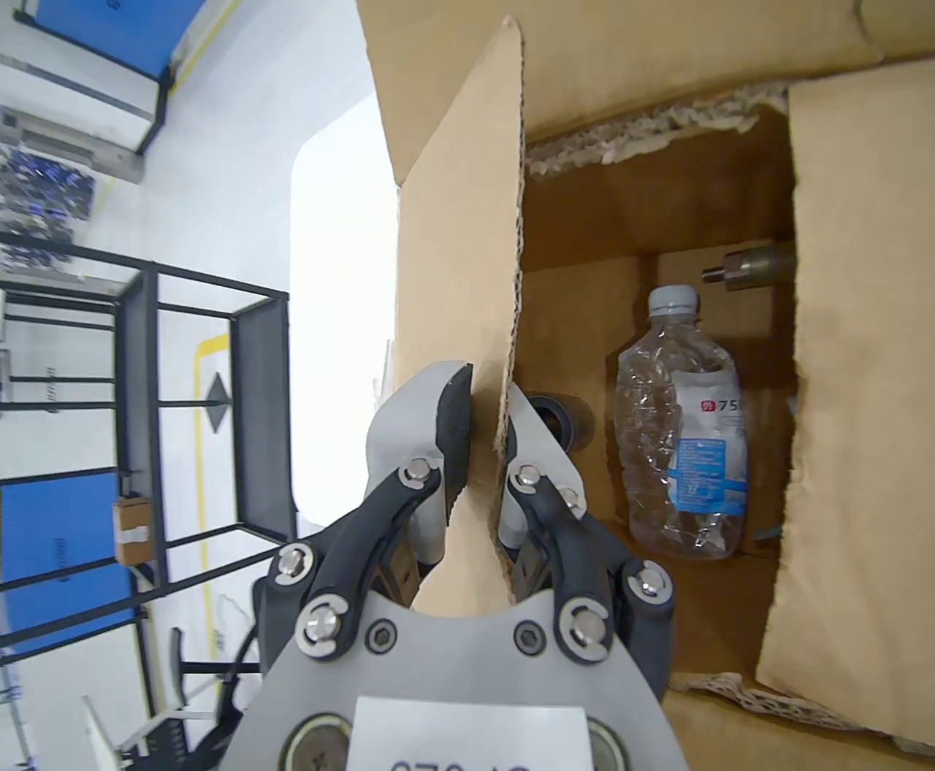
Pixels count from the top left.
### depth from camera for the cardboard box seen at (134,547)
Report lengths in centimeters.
The camera is 80.4cm from the cardboard box seen at (134,547).

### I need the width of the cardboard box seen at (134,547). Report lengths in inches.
I'd estimate 3.5in.

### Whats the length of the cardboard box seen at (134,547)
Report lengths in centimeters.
That's around 16.4cm.

